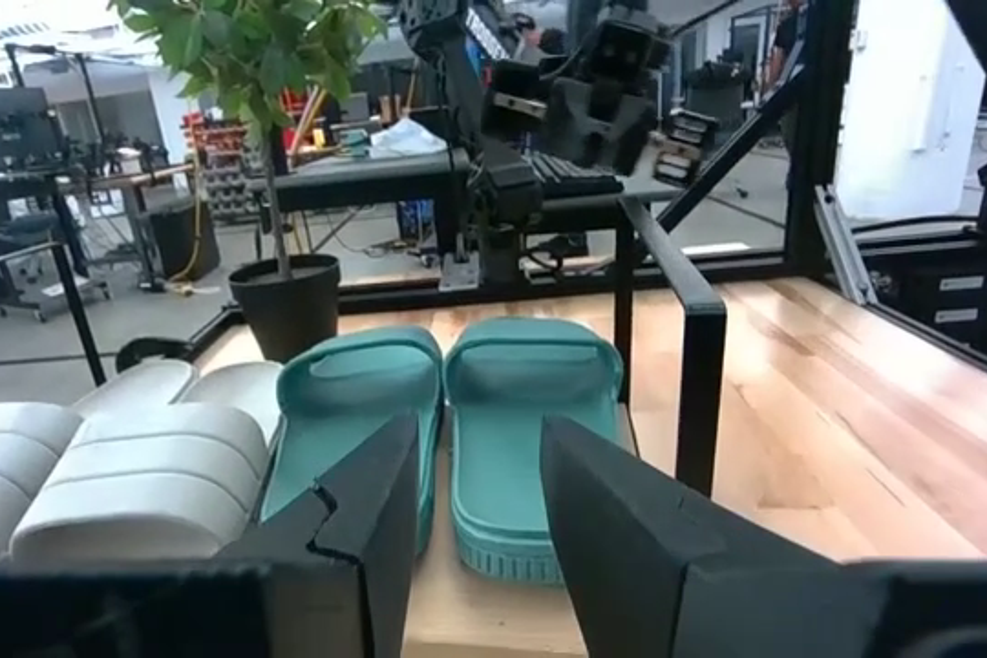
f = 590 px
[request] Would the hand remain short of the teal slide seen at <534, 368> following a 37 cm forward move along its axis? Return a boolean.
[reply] false
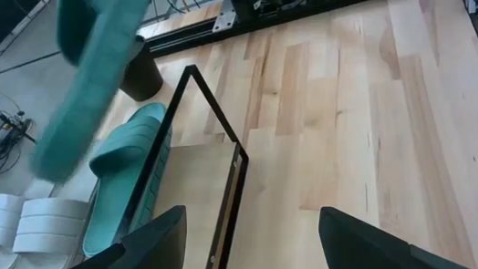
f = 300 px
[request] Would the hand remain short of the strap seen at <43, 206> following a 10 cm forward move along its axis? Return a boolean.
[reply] true
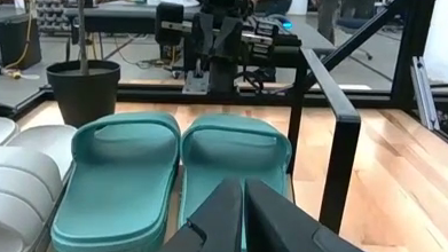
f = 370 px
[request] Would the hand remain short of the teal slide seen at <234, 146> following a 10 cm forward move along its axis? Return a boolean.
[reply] true
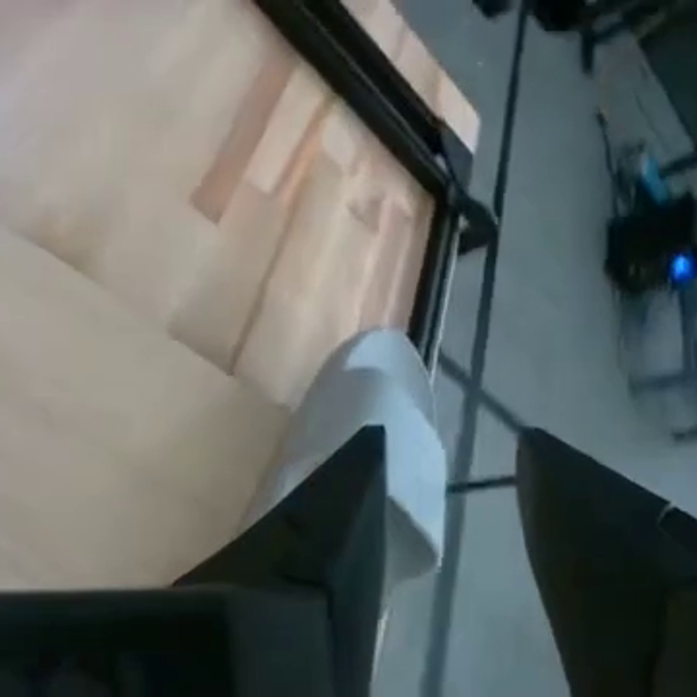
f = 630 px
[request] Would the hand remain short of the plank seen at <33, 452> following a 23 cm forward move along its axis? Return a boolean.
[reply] false
